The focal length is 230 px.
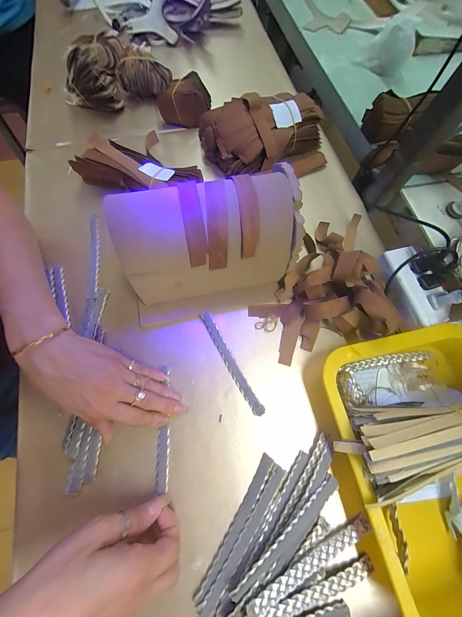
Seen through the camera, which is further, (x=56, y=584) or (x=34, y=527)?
(x=34, y=527)

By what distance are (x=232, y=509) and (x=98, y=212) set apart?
1.380 feet

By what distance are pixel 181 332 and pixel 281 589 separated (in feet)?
0.872

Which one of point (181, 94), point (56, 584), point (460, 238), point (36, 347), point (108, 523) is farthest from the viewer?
point (181, 94)

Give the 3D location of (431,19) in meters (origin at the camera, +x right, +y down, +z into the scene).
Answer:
(0.377, -0.543, 0.430)

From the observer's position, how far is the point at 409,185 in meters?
0.347

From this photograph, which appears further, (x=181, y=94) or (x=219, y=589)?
(x=181, y=94)

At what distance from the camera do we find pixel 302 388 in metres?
0.285

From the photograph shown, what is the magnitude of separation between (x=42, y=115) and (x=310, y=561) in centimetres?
77.9

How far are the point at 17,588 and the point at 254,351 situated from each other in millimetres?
256

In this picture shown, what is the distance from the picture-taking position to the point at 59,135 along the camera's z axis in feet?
1.363

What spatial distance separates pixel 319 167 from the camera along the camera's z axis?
387 mm

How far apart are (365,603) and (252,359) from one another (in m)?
0.251

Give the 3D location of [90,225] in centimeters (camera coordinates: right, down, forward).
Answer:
(-21.0, -12.3, 34.1)

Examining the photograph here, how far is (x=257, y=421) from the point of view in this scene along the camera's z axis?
0.885ft

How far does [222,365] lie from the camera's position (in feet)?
0.936

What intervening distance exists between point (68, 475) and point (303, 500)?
247 millimetres

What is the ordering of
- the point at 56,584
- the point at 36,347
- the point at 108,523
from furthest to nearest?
the point at 36,347, the point at 108,523, the point at 56,584

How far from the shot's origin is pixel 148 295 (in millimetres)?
271

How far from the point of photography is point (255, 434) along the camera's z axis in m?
0.264

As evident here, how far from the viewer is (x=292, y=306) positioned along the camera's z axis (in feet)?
1.009

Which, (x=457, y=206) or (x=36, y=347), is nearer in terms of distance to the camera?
(x=36, y=347)

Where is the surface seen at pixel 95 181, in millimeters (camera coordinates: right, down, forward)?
(-207, -193, 349)
